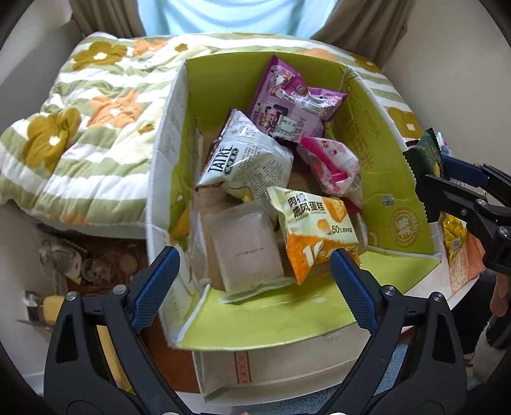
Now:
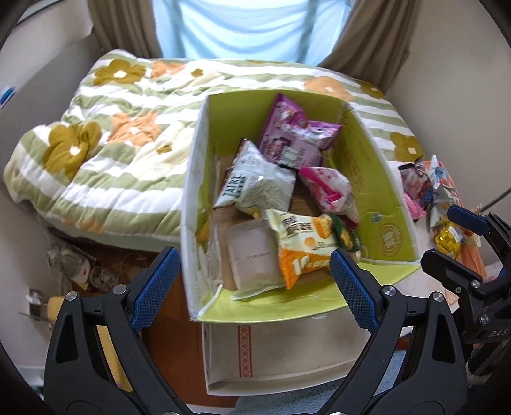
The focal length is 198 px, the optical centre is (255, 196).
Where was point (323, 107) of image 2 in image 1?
[322, 72]
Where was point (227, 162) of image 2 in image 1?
[213, 136]
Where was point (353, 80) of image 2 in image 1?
[347, 54]
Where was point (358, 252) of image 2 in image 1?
[365, 241]
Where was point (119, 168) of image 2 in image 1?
[100, 154]
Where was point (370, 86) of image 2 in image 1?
[365, 60]
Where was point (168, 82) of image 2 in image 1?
[150, 59]
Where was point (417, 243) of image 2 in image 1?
[437, 233]
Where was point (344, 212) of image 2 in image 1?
[348, 194]
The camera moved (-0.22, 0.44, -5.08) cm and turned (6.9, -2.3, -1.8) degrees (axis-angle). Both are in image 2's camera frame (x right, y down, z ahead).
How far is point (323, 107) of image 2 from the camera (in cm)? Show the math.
In image 1: (322, 72)
Lens distortion: too large to triangulate
Depth by eye: about 31.6 cm
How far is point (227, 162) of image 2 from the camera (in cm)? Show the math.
In image 1: (213, 136)
Lens distortion: small
Without the rotation = (213, 136) rotated by (-6.9, 2.3, 1.8) degrees = (224, 160)
Parallax in x = 224 - 227 = -3 px, too small to triangulate
Depth by eye: about 35.1 cm
